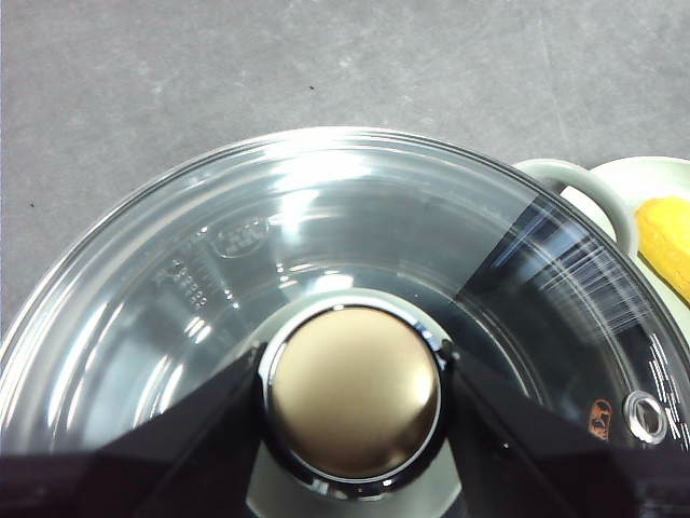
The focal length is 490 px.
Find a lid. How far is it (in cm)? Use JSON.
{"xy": [272, 226], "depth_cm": 18.4}
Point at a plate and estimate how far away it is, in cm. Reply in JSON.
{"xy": [640, 178], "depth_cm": 36.4}
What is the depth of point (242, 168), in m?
0.18
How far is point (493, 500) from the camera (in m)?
0.09
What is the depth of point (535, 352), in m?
0.18
